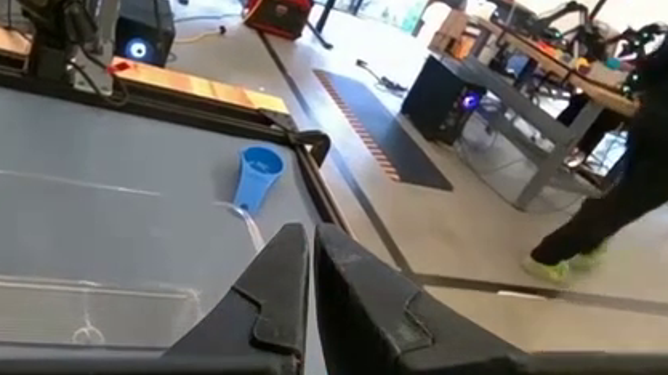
Which of these is closer to the viewer: pixel (542, 207) or pixel (601, 281)?

Pixel (601, 281).

Pixel (148, 106) is it farther from camera than pixel (523, 165)?

No.

Depth of pixel (425, 183) from the viewer in m?

3.14m.

Estimate the depth separation of pixel (447, 0) relative to pixel (74, 117). Report lengths in m.

3.73m.

What's the distance between pixel (447, 0) and pixel (425, 183) in m?

2.03m.

